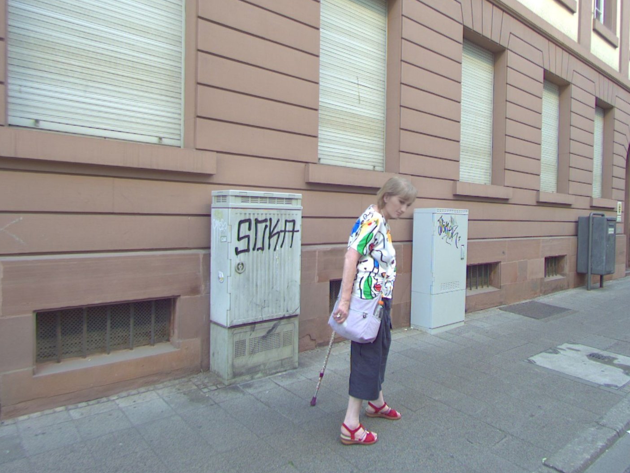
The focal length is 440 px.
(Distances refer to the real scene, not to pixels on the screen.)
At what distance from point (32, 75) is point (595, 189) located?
11.4 metres

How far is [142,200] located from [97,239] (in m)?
0.43

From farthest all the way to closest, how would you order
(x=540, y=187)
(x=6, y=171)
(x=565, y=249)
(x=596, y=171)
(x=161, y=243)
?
(x=596, y=171), (x=565, y=249), (x=540, y=187), (x=161, y=243), (x=6, y=171)

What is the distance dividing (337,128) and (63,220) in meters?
3.03

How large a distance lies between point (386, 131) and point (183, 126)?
271 cm

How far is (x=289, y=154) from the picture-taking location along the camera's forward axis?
14.4ft

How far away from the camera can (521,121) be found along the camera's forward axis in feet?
24.6

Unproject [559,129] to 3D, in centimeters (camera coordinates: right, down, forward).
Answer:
(497, -210, 905)

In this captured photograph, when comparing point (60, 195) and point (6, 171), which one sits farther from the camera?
point (60, 195)

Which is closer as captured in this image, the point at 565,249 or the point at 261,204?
the point at 261,204

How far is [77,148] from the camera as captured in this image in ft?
10.1

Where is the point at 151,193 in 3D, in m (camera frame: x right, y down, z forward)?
(-1.30, -0.33, 3.49)

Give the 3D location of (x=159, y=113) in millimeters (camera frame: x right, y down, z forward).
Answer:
(-1335, -1017, 3759)

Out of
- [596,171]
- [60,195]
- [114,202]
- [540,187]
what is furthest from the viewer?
[596,171]

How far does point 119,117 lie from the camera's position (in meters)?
3.57

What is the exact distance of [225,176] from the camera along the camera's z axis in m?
3.92

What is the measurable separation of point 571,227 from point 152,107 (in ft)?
28.0

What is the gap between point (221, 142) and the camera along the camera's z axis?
3880 mm

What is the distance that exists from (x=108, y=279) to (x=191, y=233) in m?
0.75

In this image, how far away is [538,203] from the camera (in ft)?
26.2

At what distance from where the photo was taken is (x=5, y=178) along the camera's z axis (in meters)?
2.87

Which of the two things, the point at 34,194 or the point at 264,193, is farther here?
the point at 264,193

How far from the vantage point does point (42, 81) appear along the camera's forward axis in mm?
3167
